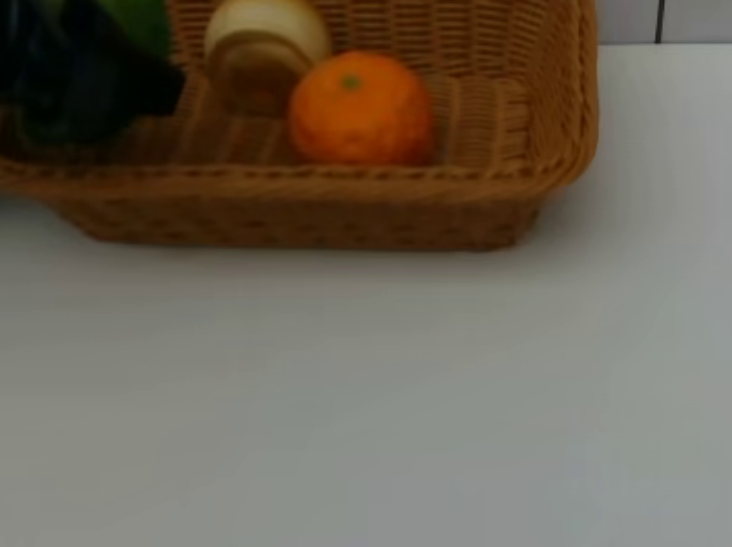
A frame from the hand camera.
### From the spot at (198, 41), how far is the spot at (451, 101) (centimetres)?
~15.0 centimetres

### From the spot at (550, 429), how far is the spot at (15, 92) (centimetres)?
~26.0 centimetres

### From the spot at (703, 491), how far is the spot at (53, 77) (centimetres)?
~31.8 centimetres

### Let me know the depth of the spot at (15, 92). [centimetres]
~46.9 centimetres

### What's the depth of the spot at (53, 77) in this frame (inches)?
~18.9 inches

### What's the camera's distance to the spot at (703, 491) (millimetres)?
~427 millimetres

